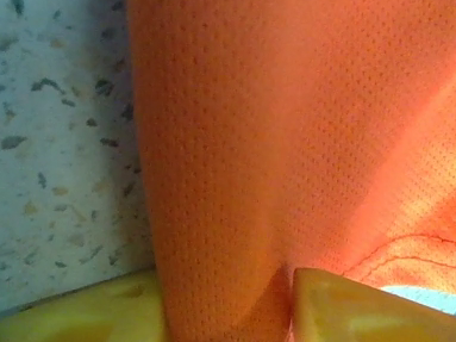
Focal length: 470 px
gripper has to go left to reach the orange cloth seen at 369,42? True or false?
false
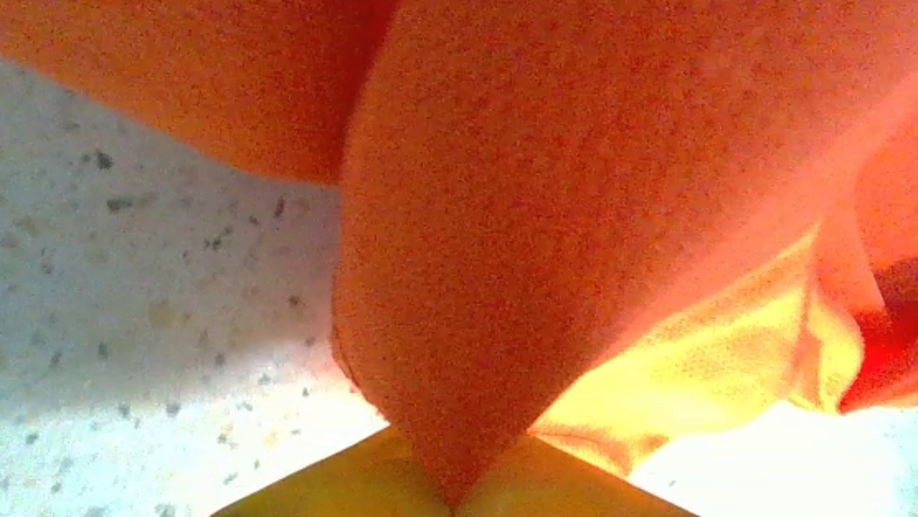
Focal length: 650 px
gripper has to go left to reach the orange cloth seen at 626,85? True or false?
false
